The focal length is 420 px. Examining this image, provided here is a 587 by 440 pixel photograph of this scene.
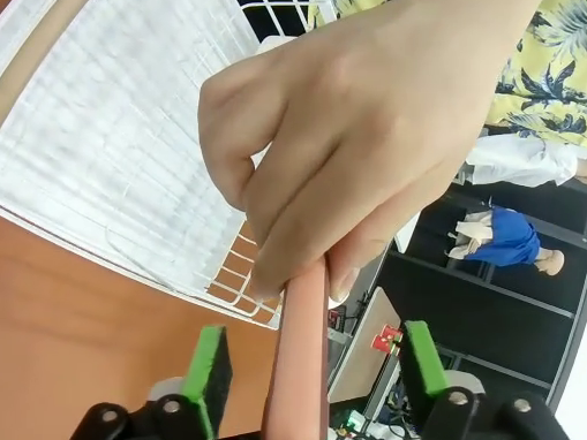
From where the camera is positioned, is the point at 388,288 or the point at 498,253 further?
the point at 388,288

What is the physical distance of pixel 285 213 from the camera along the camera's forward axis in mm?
171

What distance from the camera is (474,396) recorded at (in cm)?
10.2

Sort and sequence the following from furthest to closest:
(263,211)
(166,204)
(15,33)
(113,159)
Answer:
(166,204) → (113,159) → (15,33) → (263,211)

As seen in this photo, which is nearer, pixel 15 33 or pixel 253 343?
pixel 15 33

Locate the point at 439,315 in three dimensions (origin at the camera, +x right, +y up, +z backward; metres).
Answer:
(1.662, -1.080, -4.469)

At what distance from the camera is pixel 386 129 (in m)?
0.150

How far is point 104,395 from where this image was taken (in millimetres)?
448

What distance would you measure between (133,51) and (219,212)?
0.259 metres

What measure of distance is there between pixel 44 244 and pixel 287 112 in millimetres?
287

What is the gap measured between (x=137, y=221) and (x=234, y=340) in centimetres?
34.6

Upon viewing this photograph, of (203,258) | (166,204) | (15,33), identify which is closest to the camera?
(15,33)

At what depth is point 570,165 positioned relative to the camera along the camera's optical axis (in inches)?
66.58

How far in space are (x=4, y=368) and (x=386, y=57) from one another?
406 millimetres

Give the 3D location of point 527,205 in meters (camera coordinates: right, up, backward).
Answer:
(2.777, 0.184, -4.431)

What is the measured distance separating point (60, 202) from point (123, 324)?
0.601 feet

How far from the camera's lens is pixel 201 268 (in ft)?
1.837

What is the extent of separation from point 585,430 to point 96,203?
5047mm

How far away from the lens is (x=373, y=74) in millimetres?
154

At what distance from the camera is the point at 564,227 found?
4.187 meters

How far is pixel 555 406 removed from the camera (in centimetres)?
357.4

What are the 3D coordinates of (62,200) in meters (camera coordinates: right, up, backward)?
(-0.209, 0.018, -0.340)

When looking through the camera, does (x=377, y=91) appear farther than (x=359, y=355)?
No
